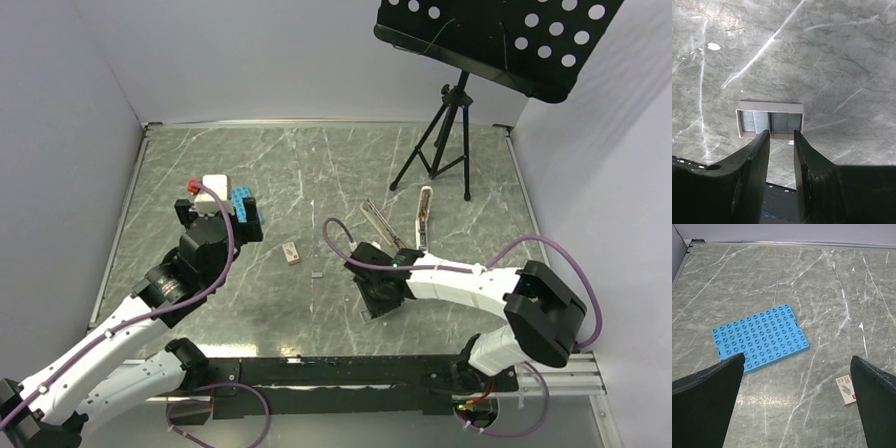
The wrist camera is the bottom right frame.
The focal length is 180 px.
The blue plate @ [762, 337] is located 27.6 centimeters from the end effector's fingertips.
